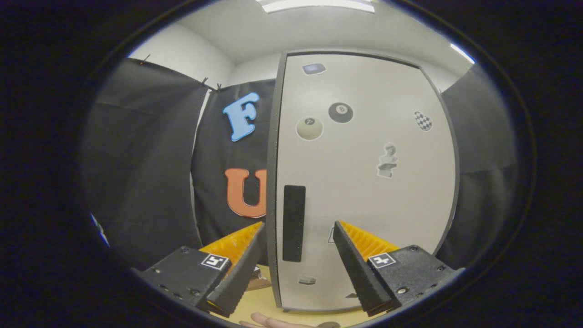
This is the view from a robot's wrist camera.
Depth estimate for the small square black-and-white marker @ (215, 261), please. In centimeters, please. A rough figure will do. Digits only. 6
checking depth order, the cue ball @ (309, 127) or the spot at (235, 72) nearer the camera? cue ball @ (309, 127)
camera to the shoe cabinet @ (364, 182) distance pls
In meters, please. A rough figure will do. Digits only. 0.21
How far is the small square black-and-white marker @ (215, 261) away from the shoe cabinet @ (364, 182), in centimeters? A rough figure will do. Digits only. 22
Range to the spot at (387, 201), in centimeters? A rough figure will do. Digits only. 20
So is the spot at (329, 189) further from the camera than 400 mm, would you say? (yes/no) No.
